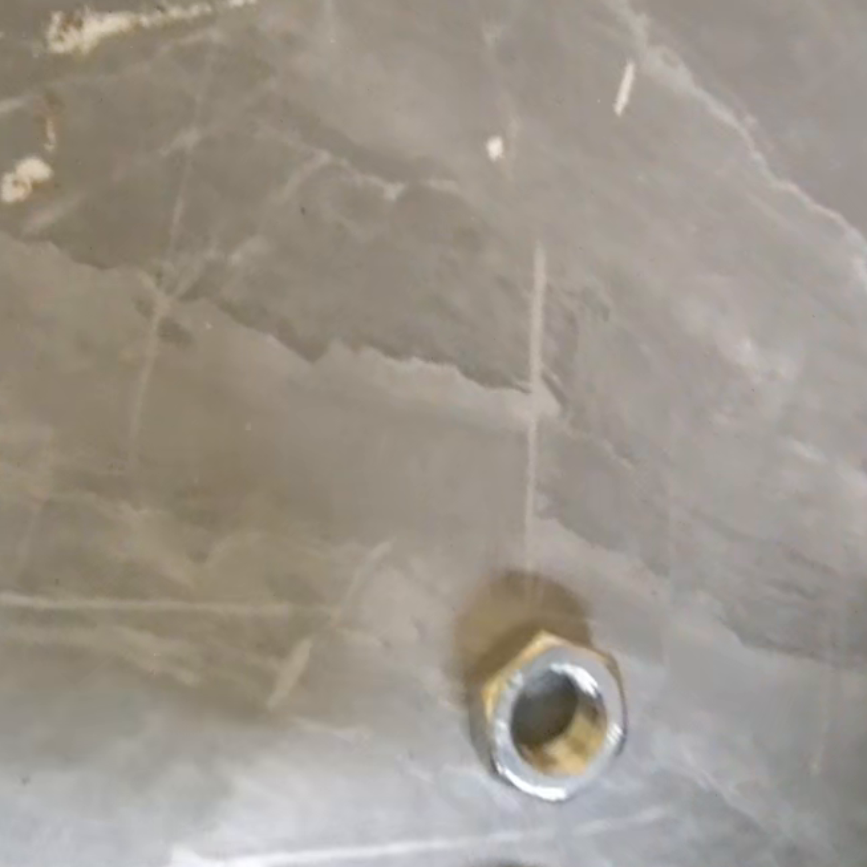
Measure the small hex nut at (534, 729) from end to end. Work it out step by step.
True size ≈ 2.3 cm
Endpoints: (491, 767), (614, 662)
Size in the image = sqrt((614 - 491)^2 + (767 - 662)^2) = 162 px
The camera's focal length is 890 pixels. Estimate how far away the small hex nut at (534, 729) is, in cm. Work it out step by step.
Depth = focal length * true size / size in the image = 890 * 2.3 / 162 = 12.6 cm
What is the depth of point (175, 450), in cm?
13.0
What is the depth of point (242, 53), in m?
0.129
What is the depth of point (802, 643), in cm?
14.8
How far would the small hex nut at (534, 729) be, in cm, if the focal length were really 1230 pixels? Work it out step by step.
Depth = focal length * true size / size in the image = 1230 * 2.3 / 162 = 17.5 cm
